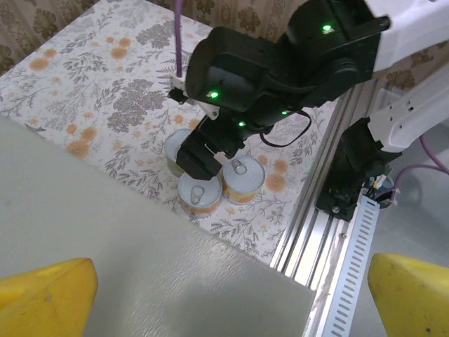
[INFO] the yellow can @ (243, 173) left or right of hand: right
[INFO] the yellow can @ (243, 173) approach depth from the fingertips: 36.1 cm
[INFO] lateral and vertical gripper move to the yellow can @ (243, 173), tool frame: right: 2.6 cm; down: 14.6 cm
